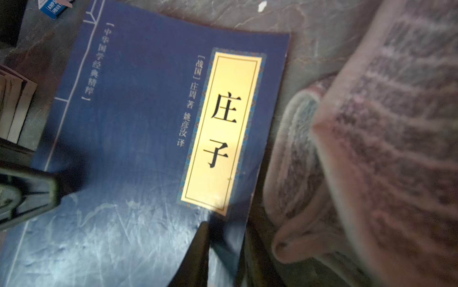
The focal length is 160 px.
1. How far apart sideways are the gripper tips and the blue book seen at [156, 133], and in what direction? Measure in mm. A rough figure will do. Return JSON. Use signs: + is left.
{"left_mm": 48}
2. Which way, up or down in the wrist camera picture, should the jaws move so they point straight at the blue book seen at [156, 133]? Return JSON.
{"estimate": "up"}
3. Measured only along the gripper's pointing direction, how far away from the fingertips is the blue book seen at [156, 133]? Measure in mm. A rough figure will do. Return JSON.
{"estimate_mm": 37}
